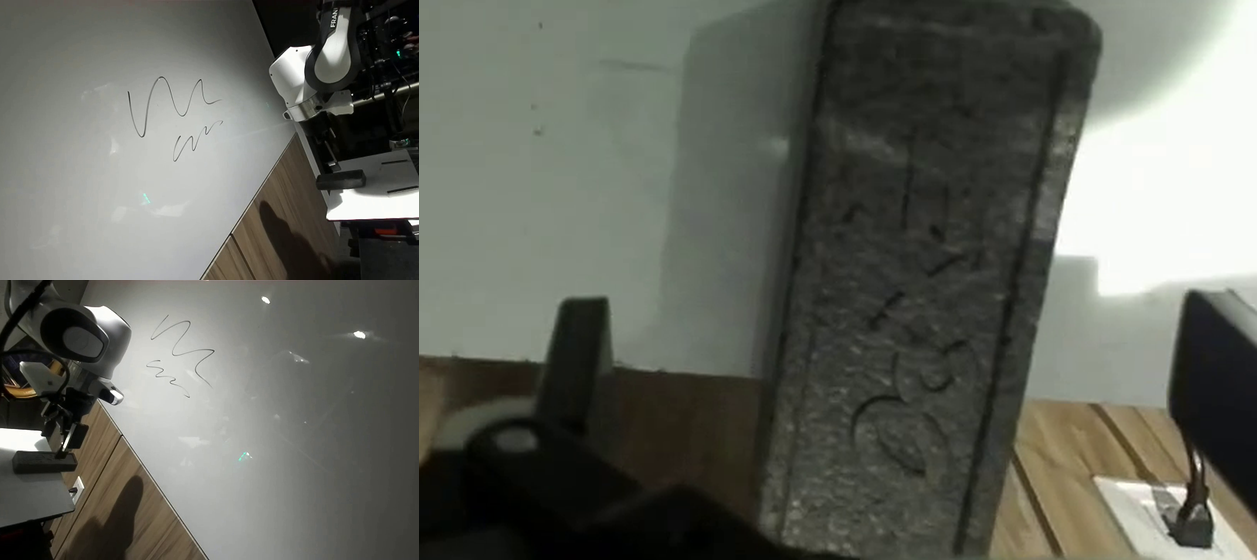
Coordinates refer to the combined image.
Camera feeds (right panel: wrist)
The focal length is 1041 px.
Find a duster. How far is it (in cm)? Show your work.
Location: (932, 266)
Edges: (785, 247), (1043, 291)
Apparent size = sqrt((1043 - 785)^2 + (291 - 247)^2) = 262 px
Real size ≈ 5.3 cm
Depth = focal length * real size / apparent size = 1041 * 5.3 / 262 = 21.1 cm
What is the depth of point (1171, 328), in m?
0.229
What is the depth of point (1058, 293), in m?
0.231
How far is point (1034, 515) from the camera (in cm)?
76.7
